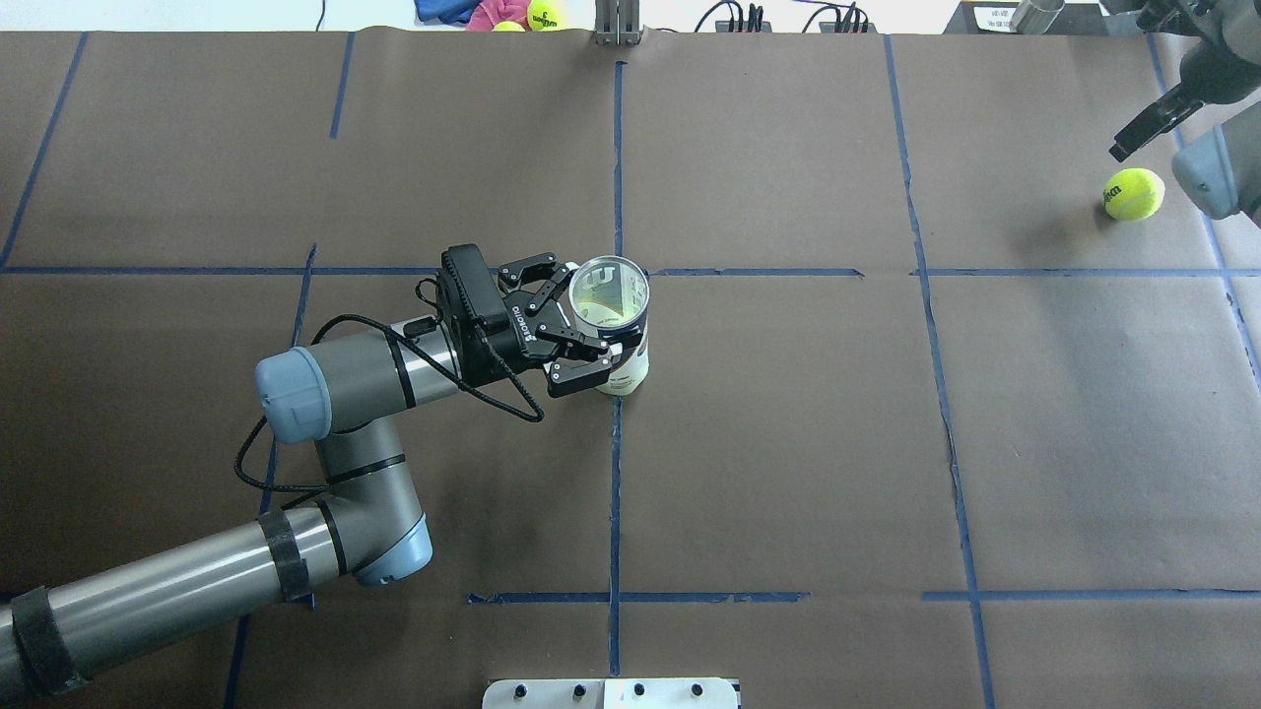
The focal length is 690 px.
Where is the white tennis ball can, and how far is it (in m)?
(611, 295), 0.740 m
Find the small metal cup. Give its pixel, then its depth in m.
(1028, 16), 1.075 m
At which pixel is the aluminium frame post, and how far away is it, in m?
(617, 22), 0.990 m
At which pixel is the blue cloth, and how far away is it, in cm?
(455, 12), 117.2 cm
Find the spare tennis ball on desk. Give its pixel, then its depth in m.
(543, 15), 1.121 m
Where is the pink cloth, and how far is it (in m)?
(488, 14), 1.160 m
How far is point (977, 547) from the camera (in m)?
0.78
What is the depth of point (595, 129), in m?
0.98
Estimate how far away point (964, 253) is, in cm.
90.6
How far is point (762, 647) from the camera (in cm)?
73.8
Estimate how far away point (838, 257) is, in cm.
90.6
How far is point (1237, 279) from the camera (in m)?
0.90
